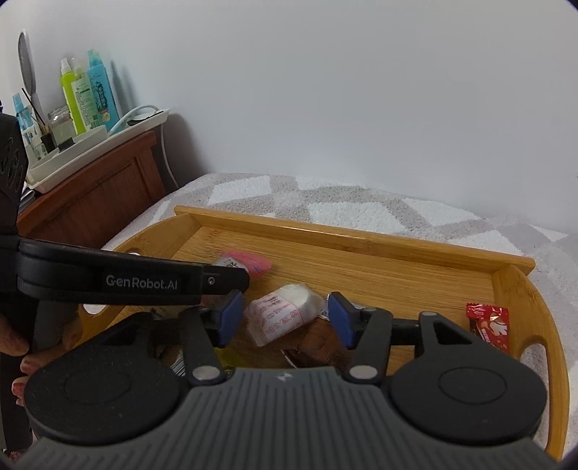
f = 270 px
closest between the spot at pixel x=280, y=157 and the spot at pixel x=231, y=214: the spot at pixel x=231, y=214
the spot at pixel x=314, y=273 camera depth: 8.3 inches
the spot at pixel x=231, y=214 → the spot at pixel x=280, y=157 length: 7.7 inches
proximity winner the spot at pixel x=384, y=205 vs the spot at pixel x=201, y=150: the spot at pixel x=384, y=205
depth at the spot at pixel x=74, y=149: 11.9 inches
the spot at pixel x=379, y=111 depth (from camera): 12.4 inches
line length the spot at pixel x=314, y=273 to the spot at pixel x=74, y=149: 15.3 inches
